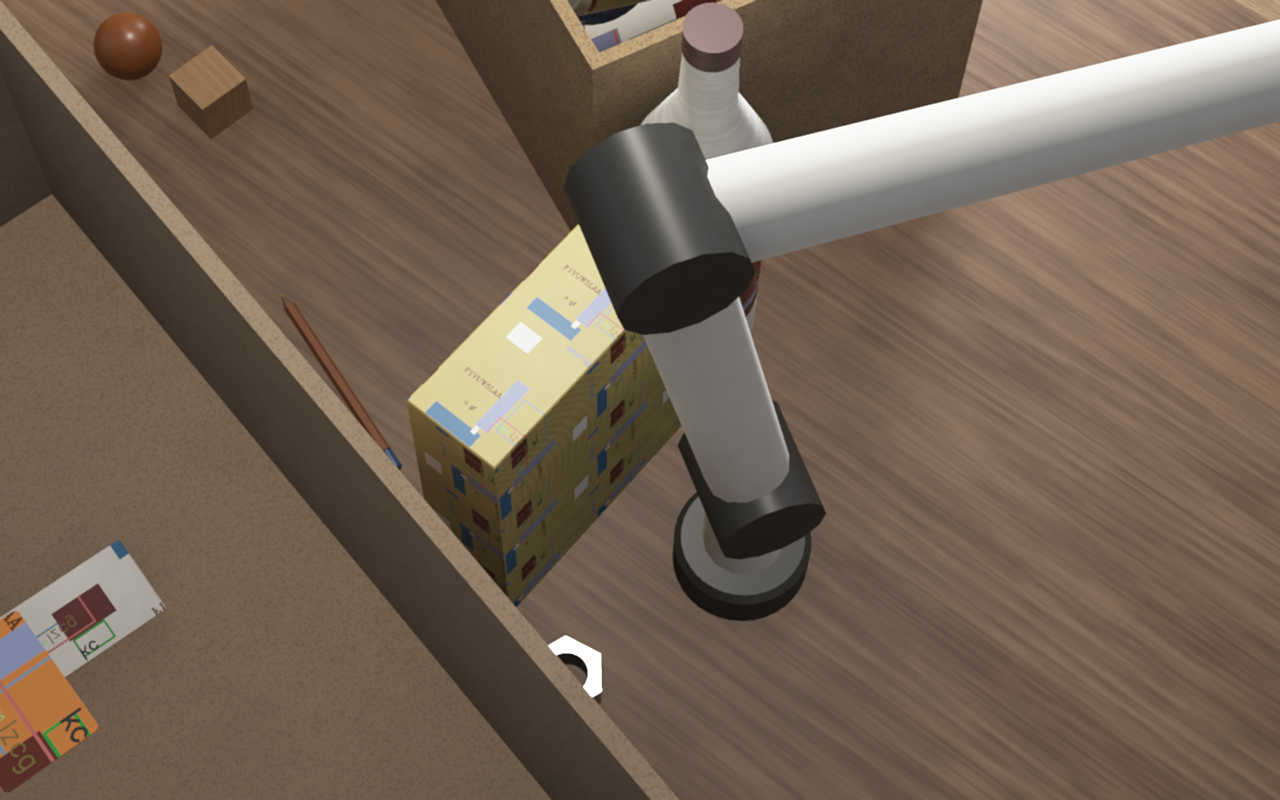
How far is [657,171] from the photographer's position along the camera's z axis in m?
0.915

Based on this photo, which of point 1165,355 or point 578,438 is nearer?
point 578,438

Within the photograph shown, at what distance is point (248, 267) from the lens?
4.599 ft

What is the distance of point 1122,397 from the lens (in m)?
1.371

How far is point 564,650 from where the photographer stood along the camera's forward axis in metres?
1.275

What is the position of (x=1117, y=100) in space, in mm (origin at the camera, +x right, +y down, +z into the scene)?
(211, -132, 1005)

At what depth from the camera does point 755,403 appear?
108.3 cm

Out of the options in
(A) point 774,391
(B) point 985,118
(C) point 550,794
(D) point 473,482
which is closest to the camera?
(B) point 985,118

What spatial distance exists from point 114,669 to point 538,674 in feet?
1.076

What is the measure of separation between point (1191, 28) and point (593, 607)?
1.840 ft

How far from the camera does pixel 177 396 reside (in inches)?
53.52

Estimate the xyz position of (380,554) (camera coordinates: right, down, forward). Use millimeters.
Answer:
(-140, 83, 1230)

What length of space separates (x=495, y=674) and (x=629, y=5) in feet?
1.447

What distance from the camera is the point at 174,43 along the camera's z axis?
4.833 feet

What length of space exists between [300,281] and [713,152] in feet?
1.090

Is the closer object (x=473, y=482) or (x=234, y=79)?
(x=473, y=482)

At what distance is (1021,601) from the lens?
131.3 cm
